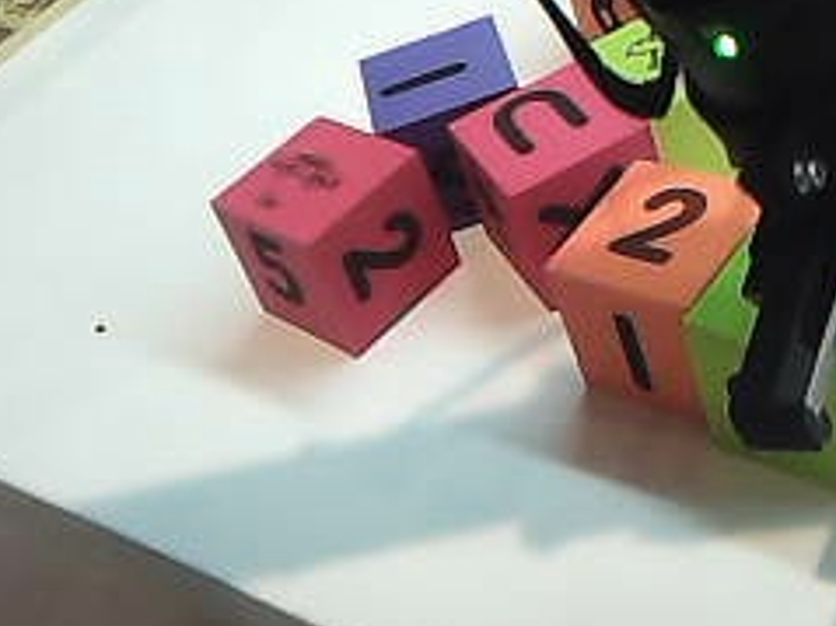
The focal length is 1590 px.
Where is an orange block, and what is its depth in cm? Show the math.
Pixel: (652, 246)
Edge pixels: (611, 389), (672, 167)
Size in pixels = sqrt((672 - 611)^2 + (389 - 167)^2) = 230 px
Physical size ≈ 6.7 cm
Depth = focal length * physical size / size in pixels = 1590 * 6.7 / 230 = 46.3 cm
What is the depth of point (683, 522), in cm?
43.0
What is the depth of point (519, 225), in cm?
49.1
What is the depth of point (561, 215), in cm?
49.3
